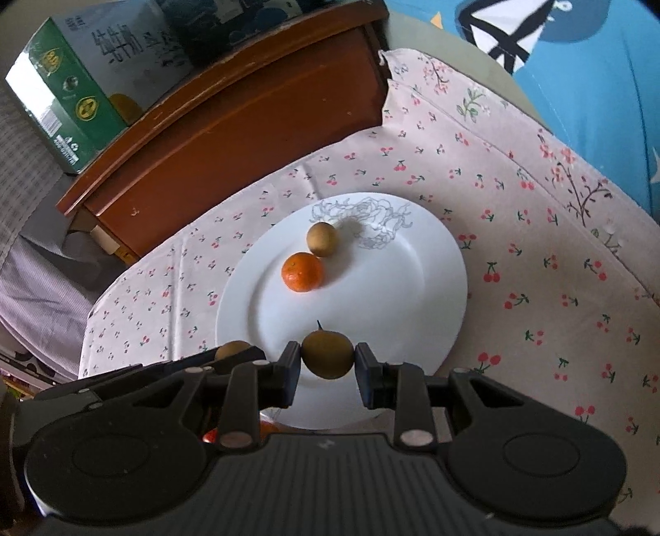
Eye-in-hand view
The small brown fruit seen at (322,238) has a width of 2.6 centimeters.
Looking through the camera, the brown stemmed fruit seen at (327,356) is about 13.3 centimeters away.
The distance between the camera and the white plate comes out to 20.9 centimeters.
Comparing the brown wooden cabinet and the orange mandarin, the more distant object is the brown wooden cabinet.
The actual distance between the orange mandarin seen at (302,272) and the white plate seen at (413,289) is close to 8.3 centimeters.
